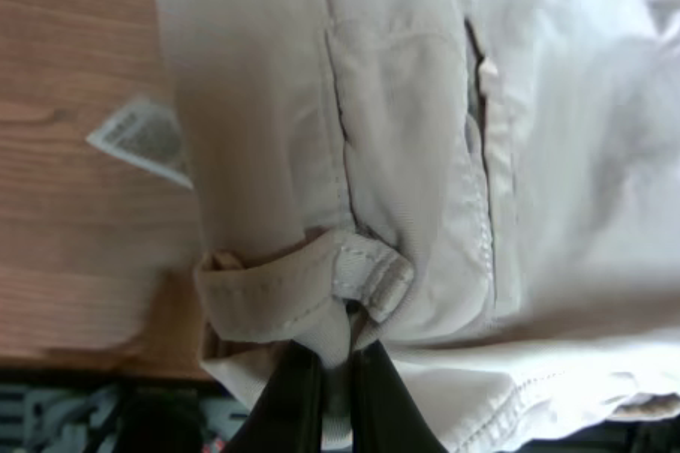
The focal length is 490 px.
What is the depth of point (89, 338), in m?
0.374
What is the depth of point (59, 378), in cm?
35.3
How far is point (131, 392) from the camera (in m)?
0.355
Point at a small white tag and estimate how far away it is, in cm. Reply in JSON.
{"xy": [140, 135], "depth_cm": 34.2}
